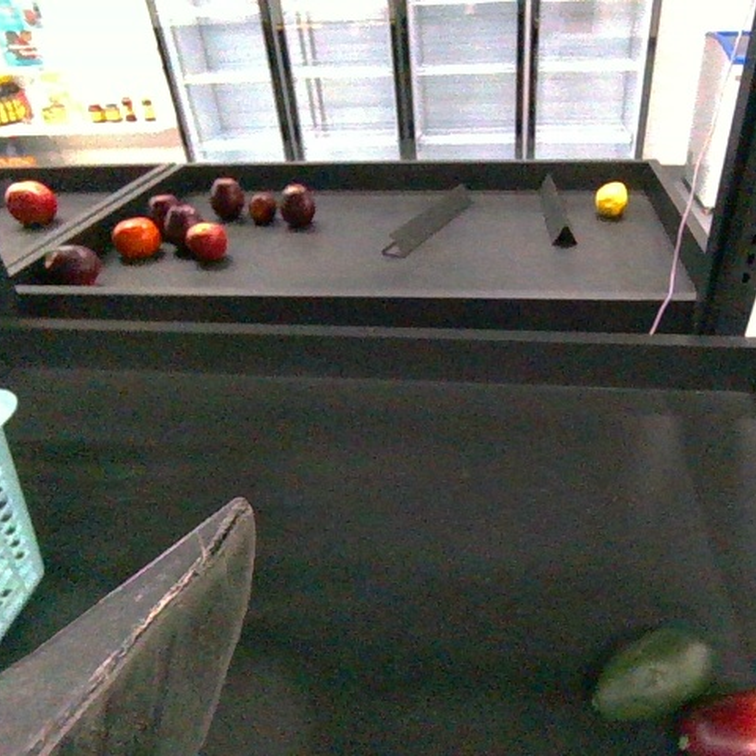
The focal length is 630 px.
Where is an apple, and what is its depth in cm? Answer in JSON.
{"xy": [30, 203], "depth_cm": 139.2}
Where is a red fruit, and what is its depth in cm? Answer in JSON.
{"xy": [205, 237], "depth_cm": 119.7}
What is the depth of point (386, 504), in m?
0.672
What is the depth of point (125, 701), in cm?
6.7
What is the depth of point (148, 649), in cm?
7.1
